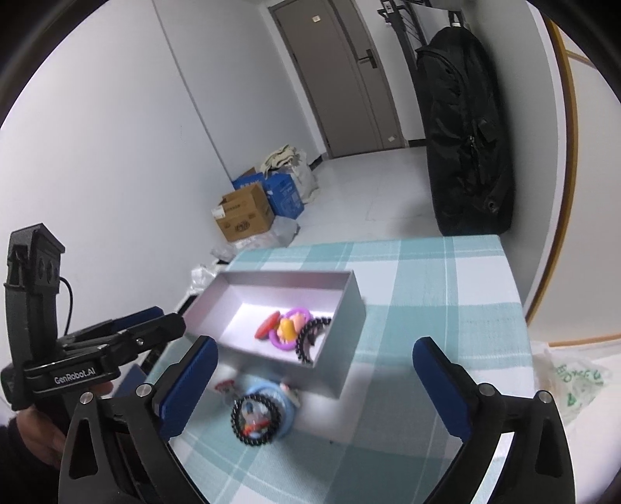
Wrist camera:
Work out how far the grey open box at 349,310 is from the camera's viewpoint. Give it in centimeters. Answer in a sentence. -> The distance between the lens and the grey open box at 349,310 is 20.1 cm.
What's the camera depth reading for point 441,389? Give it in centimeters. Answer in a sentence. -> The z-distance from the camera to point 441,389 is 7.1 cm.
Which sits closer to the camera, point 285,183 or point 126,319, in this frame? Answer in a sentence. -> Point 285,183 and point 126,319 differ in depth, and the closer of them is point 126,319.
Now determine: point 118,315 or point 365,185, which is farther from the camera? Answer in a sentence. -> In terms of distance to the camera, between point 118,315 and point 365,185 the larger belongs to point 365,185.
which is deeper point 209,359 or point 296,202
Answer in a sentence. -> Measured from the camera, the farther of point 209,359 and point 296,202 is point 296,202.
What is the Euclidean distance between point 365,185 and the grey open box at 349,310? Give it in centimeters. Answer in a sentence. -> As the crow flies, point 365,185 to the grey open box at 349,310 is 155.5 cm.
